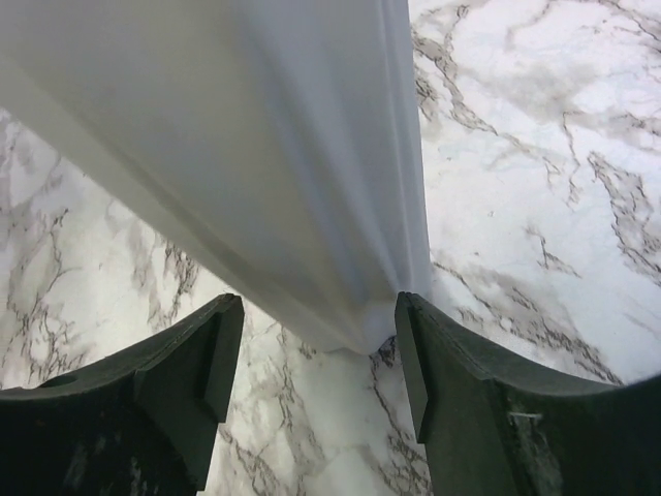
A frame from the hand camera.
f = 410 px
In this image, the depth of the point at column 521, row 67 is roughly 258mm.
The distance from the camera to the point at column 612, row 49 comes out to 248mm.
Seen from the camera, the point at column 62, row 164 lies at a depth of 324mm.
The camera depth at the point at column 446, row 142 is 248mm.
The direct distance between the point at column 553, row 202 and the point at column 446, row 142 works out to 71mm.
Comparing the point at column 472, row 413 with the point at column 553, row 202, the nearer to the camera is the point at column 472, row 413.
